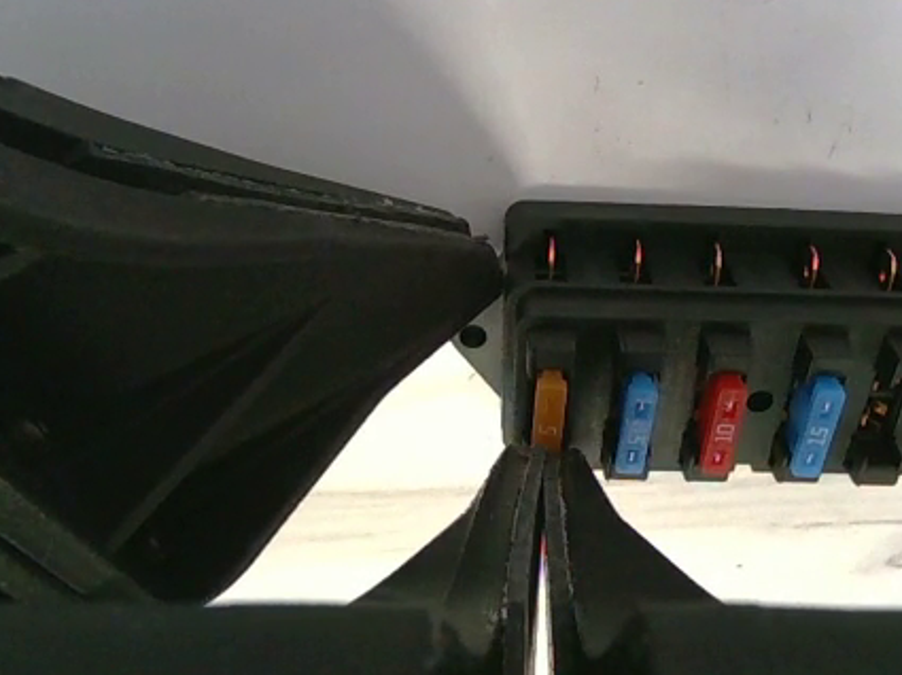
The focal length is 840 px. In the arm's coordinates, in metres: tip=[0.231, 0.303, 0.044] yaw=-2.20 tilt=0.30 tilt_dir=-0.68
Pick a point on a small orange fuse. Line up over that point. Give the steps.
Small orange fuse: at (548, 395)
Spot straight below the gripper: (527, 436)
Offset right in the picture ≈ 0.004 m
Offset up in the picture ≈ 0.015 m
Picture right, in the arm's axes = (cos(yaw), sin(yaw)) = (cos(-2.20), sin(-2.20)) = (-0.589, -0.808)
Picture up, in the arm's axes = (-sin(yaw), cos(yaw)) = (0.808, -0.589)
Move = offset right × picture right + offset up × picture up = 0.004 × (-0.589, -0.808) + 0.015 × (0.808, -0.589) = (0.010, -0.012) m
Target = tip + move = (0.231, 0.303) + (0.010, -0.012) = (0.241, 0.291) m
Length of the move = √(0.010² + (-0.012)²) = 0.016 m
Lined up to begin with (within 0.02 m)? 0.016 < 0.02, so yes
